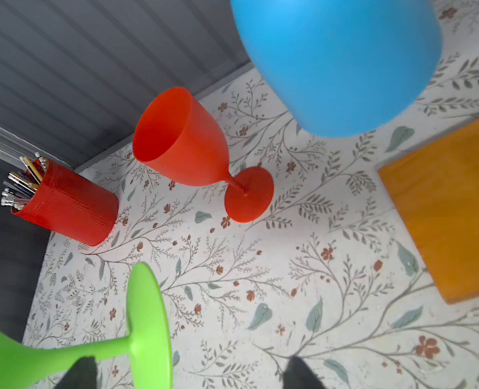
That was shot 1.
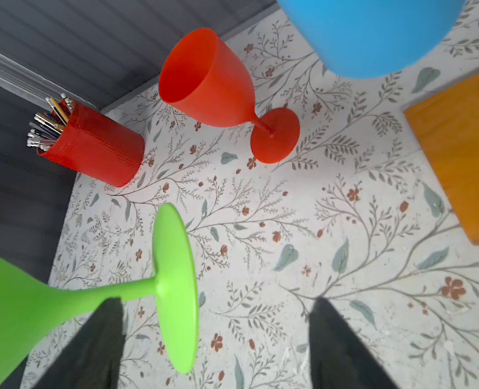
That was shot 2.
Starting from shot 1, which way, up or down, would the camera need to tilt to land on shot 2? down
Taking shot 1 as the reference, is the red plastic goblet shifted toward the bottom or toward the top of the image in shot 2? toward the top
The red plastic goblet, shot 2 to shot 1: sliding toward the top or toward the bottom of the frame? toward the bottom
